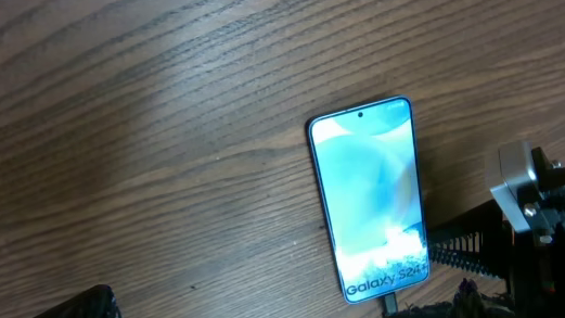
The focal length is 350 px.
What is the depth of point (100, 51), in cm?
19.3
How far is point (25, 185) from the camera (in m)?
0.197
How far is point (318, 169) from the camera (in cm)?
25.0
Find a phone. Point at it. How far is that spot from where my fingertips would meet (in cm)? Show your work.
Where the fingertips would meet: at (286, 306), depth ≈ 9.5 cm
Phone: at (362, 136), depth ≈ 25.2 cm
Ahead = object depth - fingertip depth = 25.2 - 9.5 = 15.7 cm
Right of the fingertips ≈ 5.3 cm
Down from the fingertips ≈ -6.6 cm
Distance = √(ahead² + right² + down²) = √(15.7² + 5.3² + (-6.6)²) = 17.8 cm
